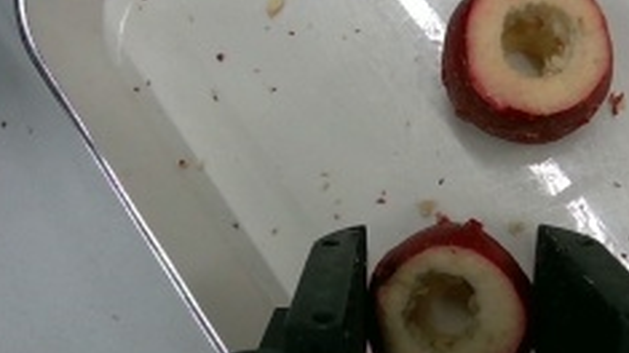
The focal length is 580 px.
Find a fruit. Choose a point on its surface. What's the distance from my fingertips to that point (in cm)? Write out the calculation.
Where the fingertips would meet: pixel (446, 277), depth ≈ 11.2 cm
Fruit: pixel (528, 52), depth ≈ 10.6 cm
Ahead = object depth - fingertip depth = 10.6 - 11.2 = -0.6 cm
Right of the fingertips ≈ 1.5 cm
Down from the fingertips ≈ -4.2 cm
Distance = √(ahead² + right² + down²) = √((-0.6)² + 1.5² + (-4.2)²) = 4.5 cm
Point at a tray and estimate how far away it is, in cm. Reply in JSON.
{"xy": [274, 132], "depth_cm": 12.6}
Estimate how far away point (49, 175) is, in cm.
13.7
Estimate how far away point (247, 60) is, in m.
0.128
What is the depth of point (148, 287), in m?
0.130
